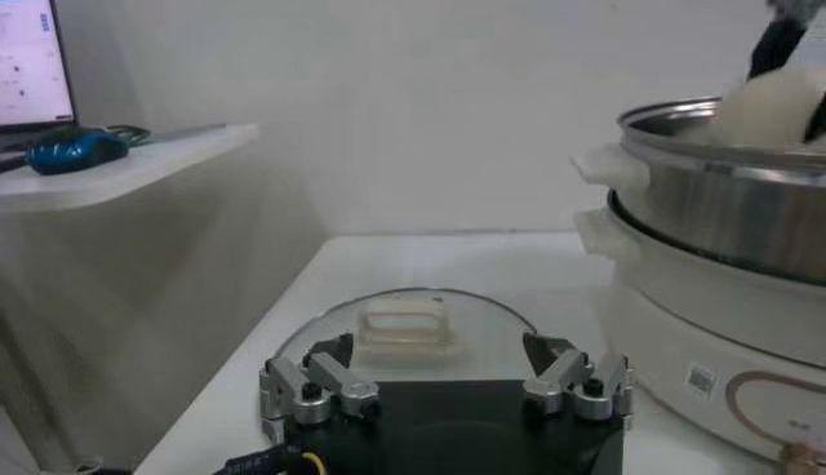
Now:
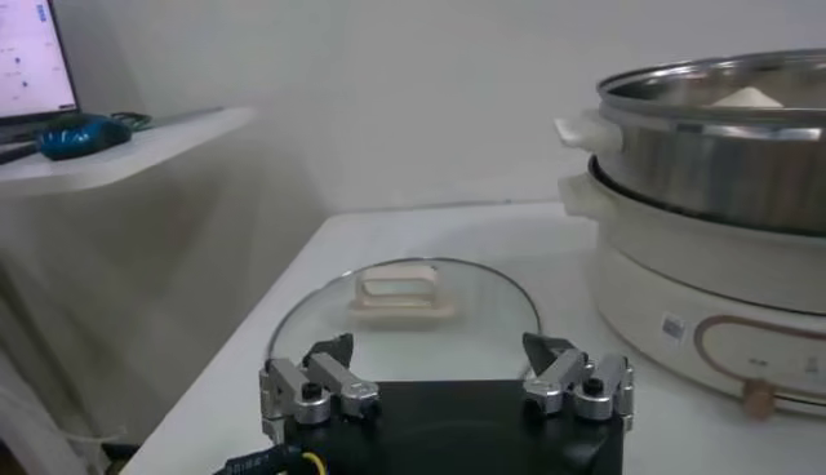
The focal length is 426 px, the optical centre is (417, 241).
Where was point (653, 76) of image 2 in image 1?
[677, 111]
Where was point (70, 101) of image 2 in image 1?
[67, 111]
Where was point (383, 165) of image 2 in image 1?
[388, 189]
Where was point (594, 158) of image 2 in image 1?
[613, 193]
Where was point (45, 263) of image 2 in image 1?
[32, 276]
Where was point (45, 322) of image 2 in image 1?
[28, 336]
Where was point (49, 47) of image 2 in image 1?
[51, 57]
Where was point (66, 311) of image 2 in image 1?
[50, 326]
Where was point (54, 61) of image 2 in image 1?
[55, 72]
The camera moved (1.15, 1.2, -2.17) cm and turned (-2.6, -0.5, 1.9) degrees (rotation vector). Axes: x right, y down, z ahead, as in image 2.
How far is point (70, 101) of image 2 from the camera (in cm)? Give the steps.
In image 1: (67, 111)
Lens distortion: small
With the camera's turn undone = (67, 111) rotated by (2.6, 0.5, -1.9) degrees = (64, 102)
Parallax in x = 64 - 70 = -6 px, too small to triangulate
Depth by eye ≈ 64.3 cm
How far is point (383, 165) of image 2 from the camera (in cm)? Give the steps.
In image 1: (388, 189)
Lens distortion: small
With the camera's turn undone = (388, 189) rotated by (2.6, 0.5, -1.9) degrees = (390, 170)
Parallax in x = 390 - 383 = 7 px, too small to triangulate
Depth by eye ≈ 72.9 cm
